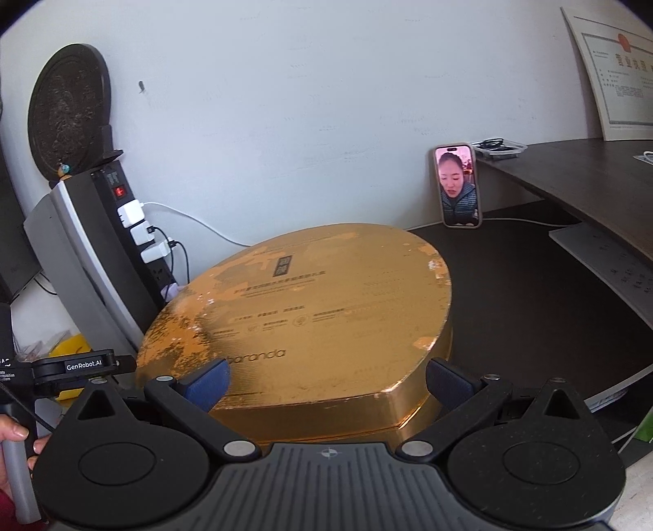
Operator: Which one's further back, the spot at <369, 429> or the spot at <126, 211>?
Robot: The spot at <126, 211> is further.
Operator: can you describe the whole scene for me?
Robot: a big round gold box sits on a dark desk against a white wall, with a black gripper in front of it. a phone showing a person's face leans by the wall, and a power strip with white plugs is on the left next to a dark round plaque. a framed-looking certificate stands on a raised shelf on the right.
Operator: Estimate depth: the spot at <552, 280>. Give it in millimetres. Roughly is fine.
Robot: Roughly 333mm from the viewpoint.
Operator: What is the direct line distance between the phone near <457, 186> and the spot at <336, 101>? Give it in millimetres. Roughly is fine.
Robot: 284mm or so.
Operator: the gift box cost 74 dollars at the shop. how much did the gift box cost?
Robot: 74 dollars
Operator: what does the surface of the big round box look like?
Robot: it's shiny metallic gold with patchy, worn-looking blotches and some dark printed text.
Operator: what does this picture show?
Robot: it shows a gripper held up to a shiny gold round box on a cluttered dark desk.
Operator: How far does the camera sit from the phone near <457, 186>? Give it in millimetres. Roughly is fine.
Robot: Close to 524mm.
